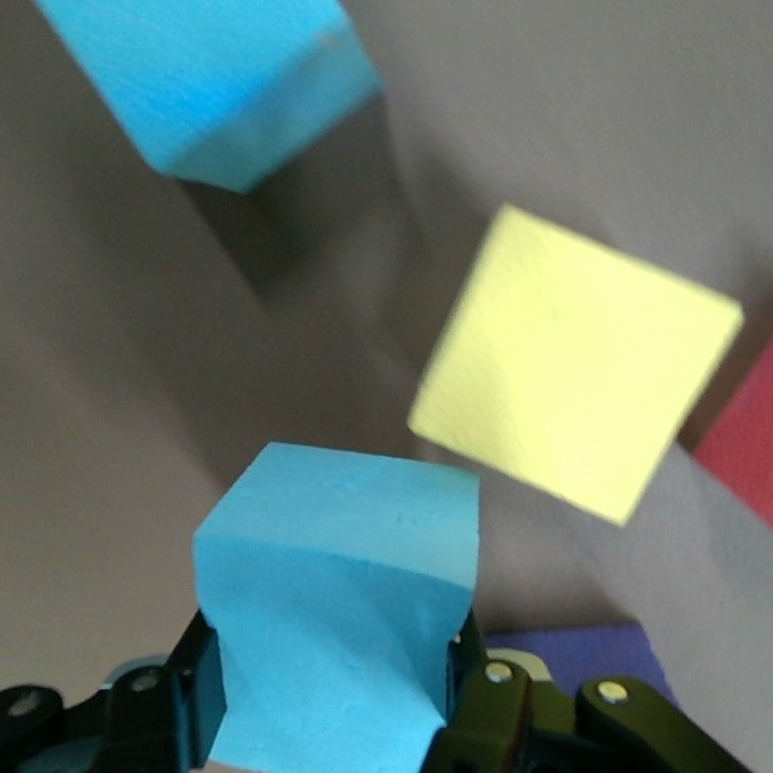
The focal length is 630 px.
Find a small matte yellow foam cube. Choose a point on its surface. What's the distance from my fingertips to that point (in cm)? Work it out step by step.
Where the fingertips would meet: pixel (338, 615), depth ~ 16.4 cm
Small matte yellow foam cube: pixel (577, 355), depth ~ 14.5 cm
Forward = object depth - fingertip depth = 14.5 - 16.4 = -1.9 cm
Right of the fingertips ~ 5.7 cm
Down from the fingertips ~ -6.8 cm
Distance = sqrt(forward**2 + right**2 + down**2) = sqrt((-1.9)**2 + 5.7**2 + (-6.8)**2) = 9.1 cm
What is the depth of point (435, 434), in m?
0.153
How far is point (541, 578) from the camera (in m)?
0.224
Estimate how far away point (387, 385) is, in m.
0.215
